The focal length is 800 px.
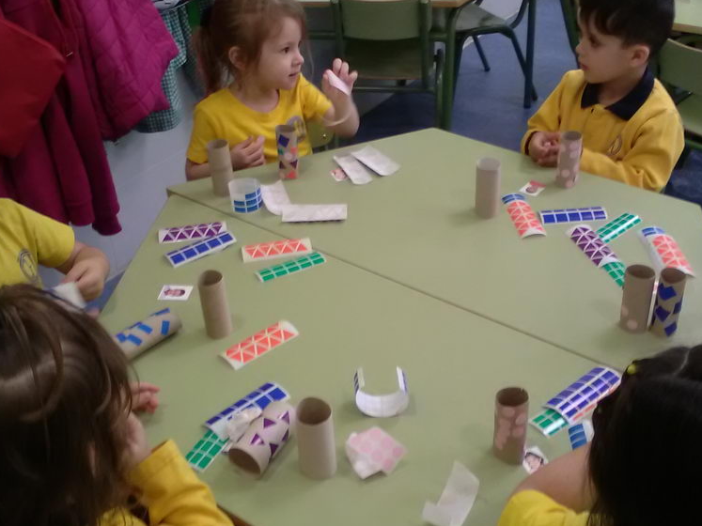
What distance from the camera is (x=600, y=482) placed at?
99 centimetres

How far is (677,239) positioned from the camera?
185 centimetres

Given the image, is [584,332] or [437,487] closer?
[437,487]

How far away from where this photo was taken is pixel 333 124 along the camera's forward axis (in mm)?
2582

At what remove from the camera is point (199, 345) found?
1626mm

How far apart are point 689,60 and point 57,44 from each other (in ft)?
6.68

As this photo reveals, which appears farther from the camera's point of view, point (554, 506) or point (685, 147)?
point (685, 147)

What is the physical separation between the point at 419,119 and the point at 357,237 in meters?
2.58

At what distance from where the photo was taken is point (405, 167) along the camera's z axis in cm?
224

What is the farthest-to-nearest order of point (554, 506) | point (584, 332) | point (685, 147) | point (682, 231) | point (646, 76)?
point (685, 147), point (646, 76), point (682, 231), point (584, 332), point (554, 506)

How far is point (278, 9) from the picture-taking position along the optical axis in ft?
7.77

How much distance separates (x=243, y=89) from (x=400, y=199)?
70 cm

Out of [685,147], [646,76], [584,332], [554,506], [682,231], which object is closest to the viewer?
[554,506]

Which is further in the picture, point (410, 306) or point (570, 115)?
point (570, 115)

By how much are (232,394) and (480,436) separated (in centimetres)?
47

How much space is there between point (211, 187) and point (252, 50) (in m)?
0.47

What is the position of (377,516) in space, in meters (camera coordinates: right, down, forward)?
(0.04, 0.40, 1.25)

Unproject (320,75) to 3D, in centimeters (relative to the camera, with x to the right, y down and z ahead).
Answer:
(-15, -92, 395)

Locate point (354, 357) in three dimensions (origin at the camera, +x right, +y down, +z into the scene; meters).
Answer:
(0.01, 0.19, 1.56)

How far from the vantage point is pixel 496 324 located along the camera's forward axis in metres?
1.63

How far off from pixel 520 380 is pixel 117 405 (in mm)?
739

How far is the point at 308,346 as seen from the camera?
5.23ft

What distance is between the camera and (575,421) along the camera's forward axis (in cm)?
138
